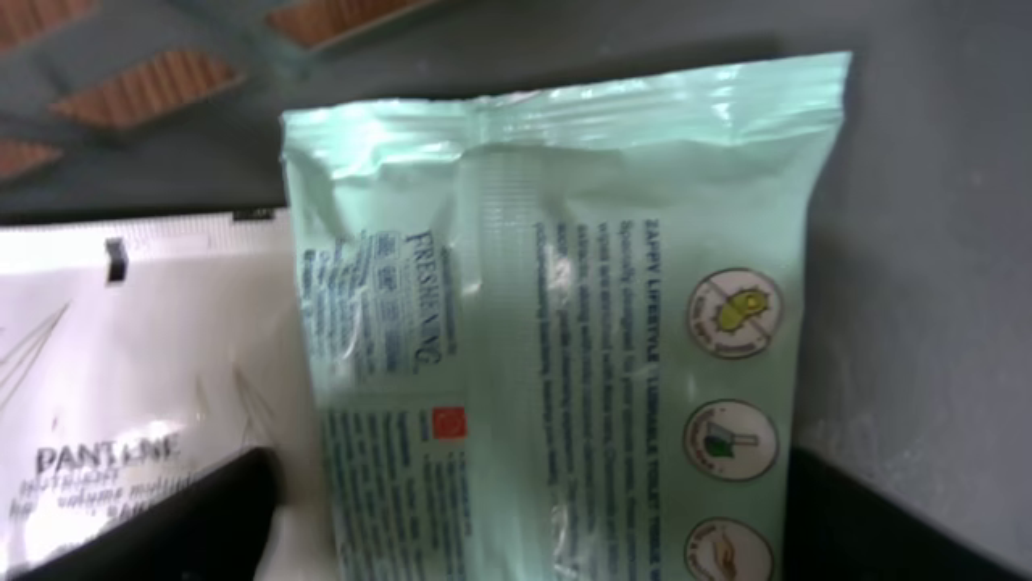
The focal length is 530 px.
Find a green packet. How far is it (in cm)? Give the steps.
Location: (550, 234)
Edges: (310, 367), (802, 316)
Size in pixels = √((802 − 310)² + (367 − 316)²) = 495 px
Actual size ≈ 7.5 cm
Depth = focal length × actual size / size in pixels = 530 × 7.5 / 495 = 8.0 cm
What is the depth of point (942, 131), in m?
0.084
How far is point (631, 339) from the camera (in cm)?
7.5
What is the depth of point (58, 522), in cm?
8.8
